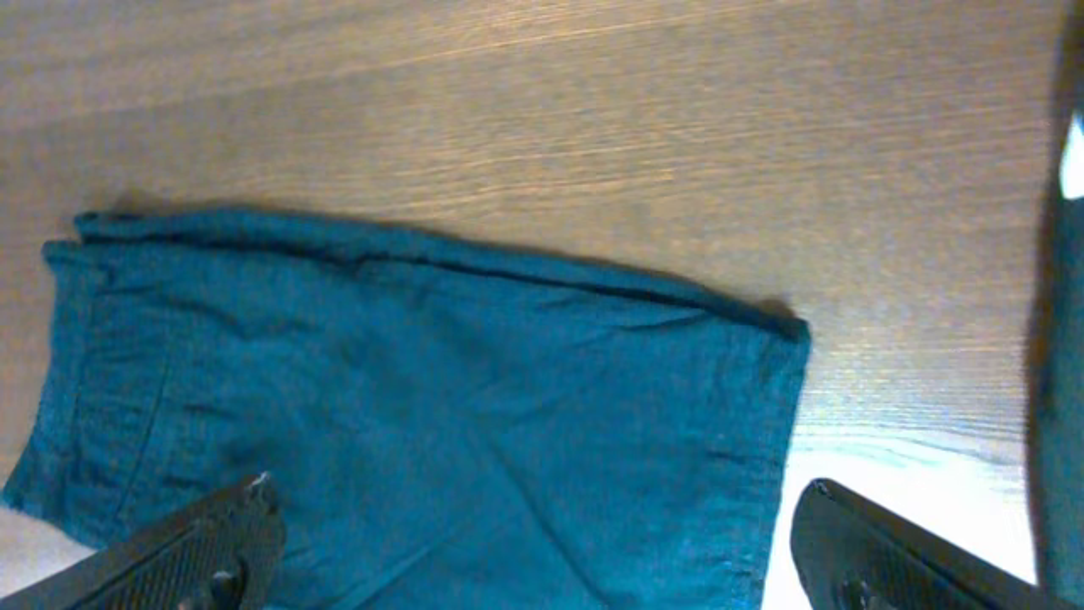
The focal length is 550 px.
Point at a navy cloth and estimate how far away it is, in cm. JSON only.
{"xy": [510, 412], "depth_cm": 34.9}
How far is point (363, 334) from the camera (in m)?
0.36
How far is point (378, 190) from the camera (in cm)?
36.6
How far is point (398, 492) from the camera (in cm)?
35.6
